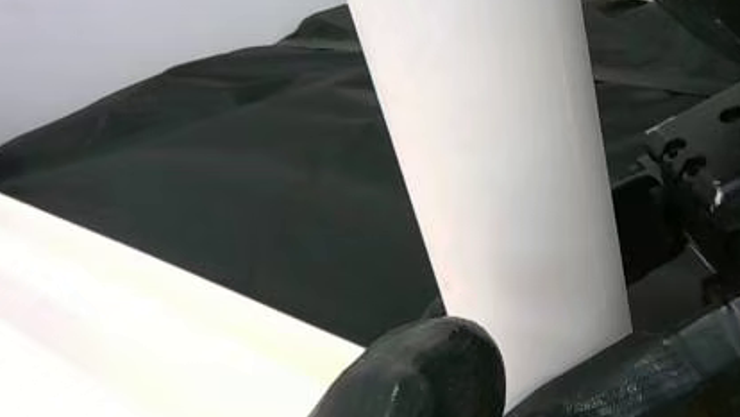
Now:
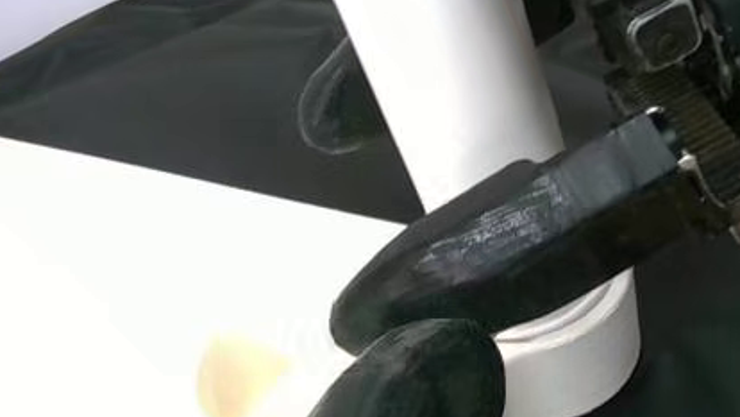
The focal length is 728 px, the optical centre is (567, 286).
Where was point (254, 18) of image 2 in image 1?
[294, 97]
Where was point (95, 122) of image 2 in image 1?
[133, 188]
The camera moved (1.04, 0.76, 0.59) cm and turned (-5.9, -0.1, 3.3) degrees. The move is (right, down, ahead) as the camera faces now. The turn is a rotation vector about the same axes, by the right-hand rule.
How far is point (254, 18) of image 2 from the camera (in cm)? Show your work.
In image 1: (294, 97)
Lens distortion: small
Corrected for the turn = (294, 97) rotated by (5.9, 0.1, -3.3) degrees = (274, 31)
Disparity in x = 274 - 254 = 20 px
Pixels from centre = 274 - 567 = -293 px
Depth = (focal length · move right - pixels from centre · move ahead) / disparity = (728 · 1.04 - (-293) · 0.59) / 20 = (757.12 - (-172.87)) / 20 = 929.99 / 20 = 46.5 cm
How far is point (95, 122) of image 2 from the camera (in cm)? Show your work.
In image 1: (133, 188)
Lens distortion: small
Corrected for the turn = (133, 188) rotated by (5.9, 0.1, -3.3) degrees = (120, 136)
Disparity in x = 120 - 95 = 25 px
Pixels from centre = 120 - 567 = -447 px
Depth = (focal length · move right - pixels from centre · move ahead) / disparity = (728 · 1.04 - (-447) · 0.59) / 25 = (757.12 - (-263.73)) / 25 = 1020.85 / 25 = 40.8 cm
